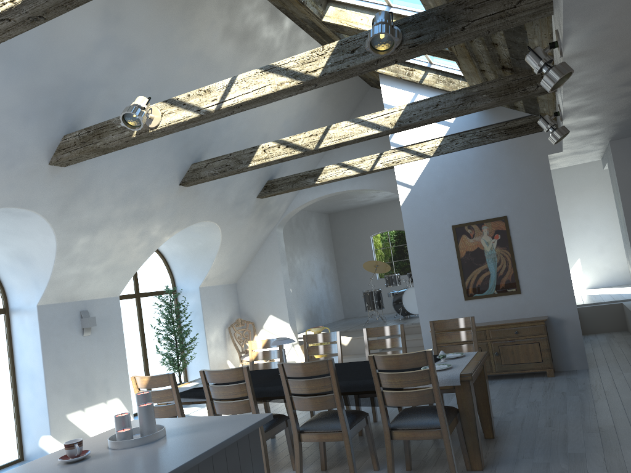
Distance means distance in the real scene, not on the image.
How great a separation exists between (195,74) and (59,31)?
67.4 inches

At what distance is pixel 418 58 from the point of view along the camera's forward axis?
760 cm

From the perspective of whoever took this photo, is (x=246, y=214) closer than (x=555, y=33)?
No

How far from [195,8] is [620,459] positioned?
211 inches

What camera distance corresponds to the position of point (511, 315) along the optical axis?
725 cm

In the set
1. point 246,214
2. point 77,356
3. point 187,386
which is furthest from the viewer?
point 246,214

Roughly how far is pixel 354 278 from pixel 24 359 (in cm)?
958

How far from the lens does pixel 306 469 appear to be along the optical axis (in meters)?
4.72

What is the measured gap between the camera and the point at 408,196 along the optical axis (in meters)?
7.85

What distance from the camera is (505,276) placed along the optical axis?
7287mm

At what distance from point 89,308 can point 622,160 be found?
7054mm

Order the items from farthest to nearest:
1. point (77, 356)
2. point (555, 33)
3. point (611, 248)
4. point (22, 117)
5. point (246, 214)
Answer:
point (611, 248) > point (246, 214) > point (77, 356) > point (22, 117) > point (555, 33)

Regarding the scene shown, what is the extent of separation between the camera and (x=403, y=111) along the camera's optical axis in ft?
19.3

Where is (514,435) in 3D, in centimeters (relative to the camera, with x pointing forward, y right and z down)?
(478, 174, 174)

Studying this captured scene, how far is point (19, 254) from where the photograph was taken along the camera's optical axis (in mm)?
6365

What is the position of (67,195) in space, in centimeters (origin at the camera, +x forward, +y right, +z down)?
(576, -261, -43)

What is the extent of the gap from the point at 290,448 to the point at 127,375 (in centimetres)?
375

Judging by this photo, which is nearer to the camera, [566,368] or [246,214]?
[566,368]

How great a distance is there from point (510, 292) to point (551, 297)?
1.65 feet

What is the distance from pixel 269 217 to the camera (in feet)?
32.0

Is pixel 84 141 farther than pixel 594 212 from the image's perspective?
No

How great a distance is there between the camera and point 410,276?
12.4 m

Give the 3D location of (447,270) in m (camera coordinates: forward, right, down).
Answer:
(7.61, 1.83, 0.48)
